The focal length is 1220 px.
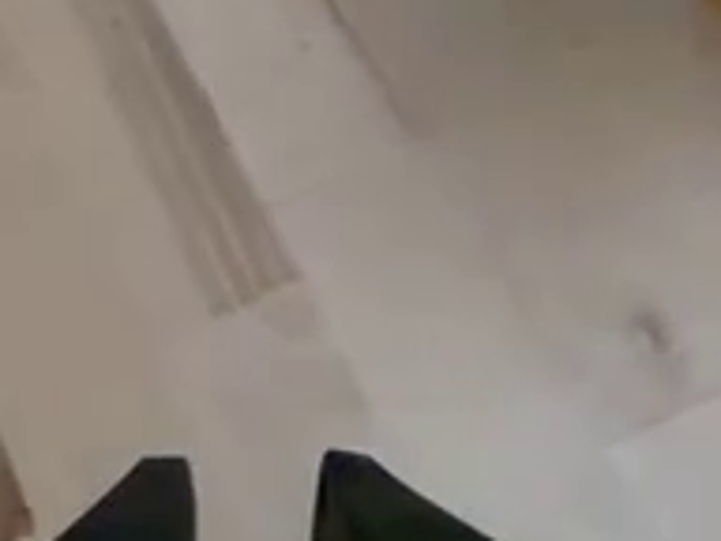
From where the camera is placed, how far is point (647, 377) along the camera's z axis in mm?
321

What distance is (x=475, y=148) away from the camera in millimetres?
346

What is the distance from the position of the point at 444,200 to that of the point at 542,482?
80 millimetres

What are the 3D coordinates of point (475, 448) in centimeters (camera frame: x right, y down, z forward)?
(2.7, 4.5, 31.7)

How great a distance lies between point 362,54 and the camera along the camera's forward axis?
1.176ft

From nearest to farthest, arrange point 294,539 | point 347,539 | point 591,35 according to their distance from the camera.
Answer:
point 347,539, point 294,539, point 591,35

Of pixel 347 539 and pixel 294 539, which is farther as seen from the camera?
pixel 294 539

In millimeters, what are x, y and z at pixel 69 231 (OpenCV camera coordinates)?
(-85, -11, 345)

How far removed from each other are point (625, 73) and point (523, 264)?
62 mm

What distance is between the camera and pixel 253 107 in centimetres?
35.5

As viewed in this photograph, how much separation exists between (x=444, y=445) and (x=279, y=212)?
0.079m

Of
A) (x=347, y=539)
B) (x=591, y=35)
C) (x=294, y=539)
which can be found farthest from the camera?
(x=591, y=35)

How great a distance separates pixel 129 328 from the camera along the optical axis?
1.094 ft

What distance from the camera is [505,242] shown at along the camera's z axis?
33.6cm

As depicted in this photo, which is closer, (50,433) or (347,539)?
(347,539)

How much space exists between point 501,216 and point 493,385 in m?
0.047

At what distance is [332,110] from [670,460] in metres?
0.130

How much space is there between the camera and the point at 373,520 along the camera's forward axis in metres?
0.091

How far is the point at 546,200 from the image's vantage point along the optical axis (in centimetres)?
33.9

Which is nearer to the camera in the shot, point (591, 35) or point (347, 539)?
point (347, 539)

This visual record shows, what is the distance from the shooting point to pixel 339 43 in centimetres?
36.0

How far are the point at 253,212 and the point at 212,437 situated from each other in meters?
0.065

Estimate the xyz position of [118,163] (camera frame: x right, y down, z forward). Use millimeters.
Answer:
(-72, -31, 351)
